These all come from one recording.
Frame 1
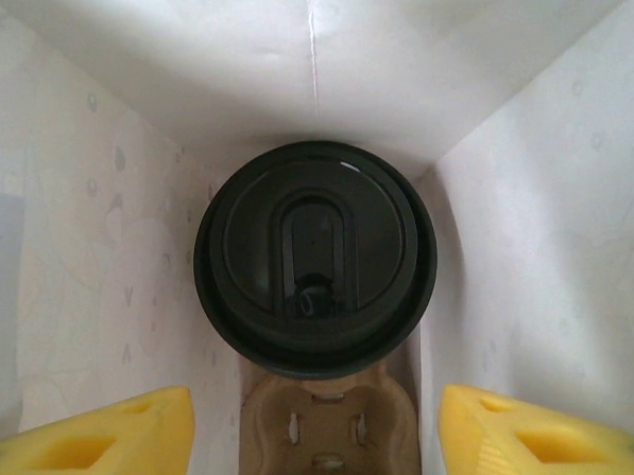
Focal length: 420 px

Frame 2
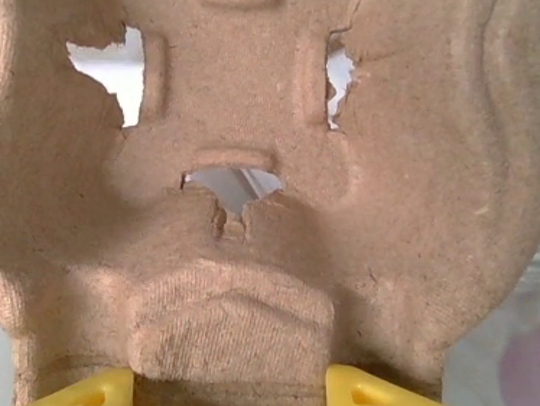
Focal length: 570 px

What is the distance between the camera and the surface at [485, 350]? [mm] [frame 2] About 499 millimetres.
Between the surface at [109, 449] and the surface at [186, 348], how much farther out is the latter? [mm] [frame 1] About 98 millimetres.
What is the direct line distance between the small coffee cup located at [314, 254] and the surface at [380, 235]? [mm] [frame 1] About 23 millimetres.
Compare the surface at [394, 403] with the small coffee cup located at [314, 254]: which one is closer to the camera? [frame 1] The small coffee cup located at [314, 254].
